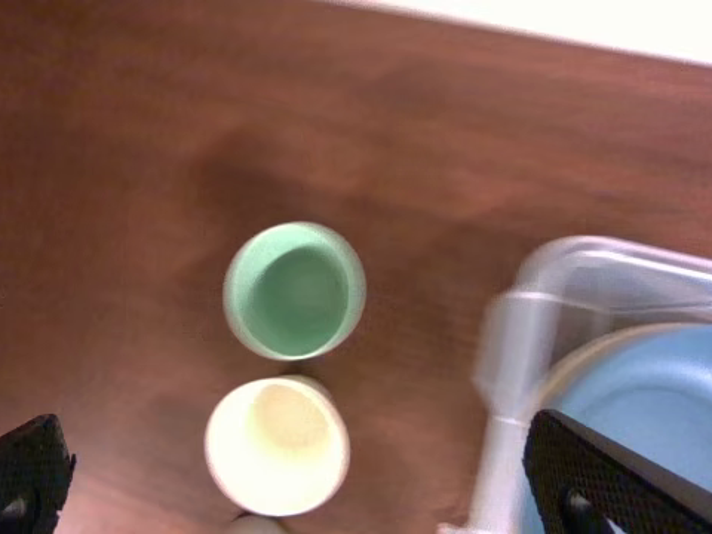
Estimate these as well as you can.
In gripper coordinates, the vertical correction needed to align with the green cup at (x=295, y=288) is 10 cm down.
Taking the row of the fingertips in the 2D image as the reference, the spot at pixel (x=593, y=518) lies below it.
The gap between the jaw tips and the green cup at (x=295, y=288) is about 26 cm.
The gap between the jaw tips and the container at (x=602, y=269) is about 19 cm.
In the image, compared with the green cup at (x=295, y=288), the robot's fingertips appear lower.
